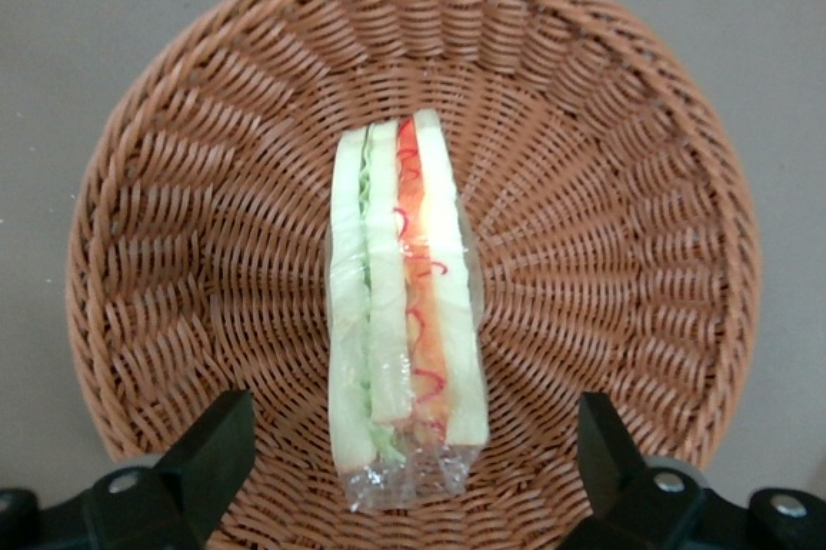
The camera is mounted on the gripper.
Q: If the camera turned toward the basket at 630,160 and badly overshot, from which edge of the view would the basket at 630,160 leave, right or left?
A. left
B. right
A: A
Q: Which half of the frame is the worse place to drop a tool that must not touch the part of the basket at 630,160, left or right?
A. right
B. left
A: A
